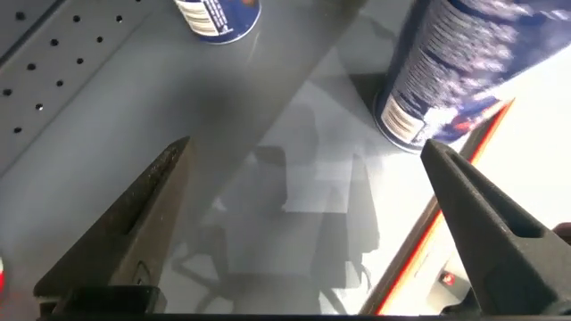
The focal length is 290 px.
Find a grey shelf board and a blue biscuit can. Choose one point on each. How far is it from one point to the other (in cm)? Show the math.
Grey shelf board: pixel (308, 194), depth ≈ 20.4 cm
Blue biscuit can: pixel (220, 19), depth ≈ 21.8 cm
Gap in the image plane ≈ 14.5 cm
Depth gap = 21.8 − 20.4 = 1.4 cm
Total distance = √(gap in the image plane² + depth gap²) = √(14.5² + 1.4²) = 14.6 cm
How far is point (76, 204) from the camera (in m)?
0.22
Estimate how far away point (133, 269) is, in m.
0.07
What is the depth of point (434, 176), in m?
0.12
